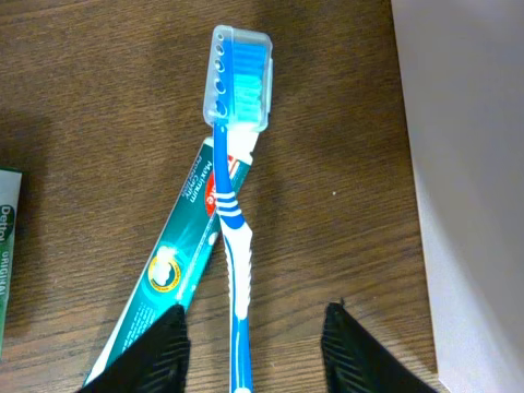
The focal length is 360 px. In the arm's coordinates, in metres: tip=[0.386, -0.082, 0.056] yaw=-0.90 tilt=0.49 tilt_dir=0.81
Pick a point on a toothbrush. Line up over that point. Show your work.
Toothbrush: pixel (239, 75)
Spot straight below the gripper: (266, 277)
Offset right in the picture ≈ -0.008 m
Offset up in the picture ≈ 0.078 m
Picture right, in the arm's axes = (cos(yaw), sin(yaw)) = (cos(-0.90), sin(-0.90)) = (0.622, -0.783)
Picture up, in the arm's axes = (-sin(yaw), cos(yaw)) = (0.783, 0.622)
Move = offset right × picture right + offset up × picture up = -0.008 × (0.622, -0.783) + 0.078 × (0.783, 0.622) = (0.056, 0.055) m
Target = tip + move = (0.386, -0.082) + (0.056, 0.055) = (0.442, -0.027) m
Length of the move = √(0.056² + 0.055²) = 0.078 m
Lined up to begin with (within 0.02 m)? 0.078 ≥ 0.02, so no
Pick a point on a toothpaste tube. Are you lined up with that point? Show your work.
Toothpaste tube: pixel (168, 280)
Spot straight below the gripper: (266, 277)
Offset right in the picture ≈ -0.038 m
Offset up in the picture ≈ 0.002 m
Picture right, in the arm's axes = (cos(yaw), sin(yaw)) = (cos(-0.90), sin(-0.90)) = (0.622, -0.783)
Picture up, in the arm's axes = (-sin(yaw), cos(yaw)) = (0.783, 0.622)
Move = offset right × picture right + offset up × picture up = -0.038 × (0.622, -0.783) + 0.002 × (0.783, 0.622) = (-0.022, 0.031) m
Target = tip + move = (0.386, -0.082) + (-0.022, 0.031) = (0.364, -0.051) m
Length of the move = √((-0.022)² + 0.031²) = 0.038 m
Lined up (within 0.02 m)? 0.038 ≥ 0.02, so no
